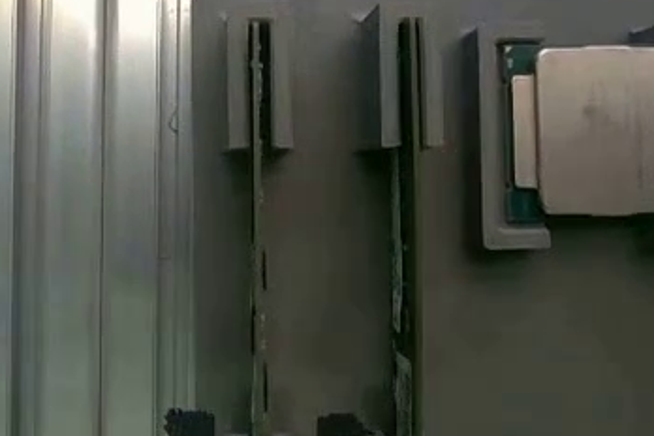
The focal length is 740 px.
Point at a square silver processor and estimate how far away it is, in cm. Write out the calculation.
Position in the image: (609, 100)
Edges: (609, 47), (609, 215)
Size in pixels = 215 - 47 = 168 px
Real size ≈ 4.2 cm
Distance = focal length · real size / size in pixels = 740 · 4.2 / 168 = 18.5 cm
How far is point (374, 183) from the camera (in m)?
0.20
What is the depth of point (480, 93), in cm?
18.9
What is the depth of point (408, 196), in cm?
17.8
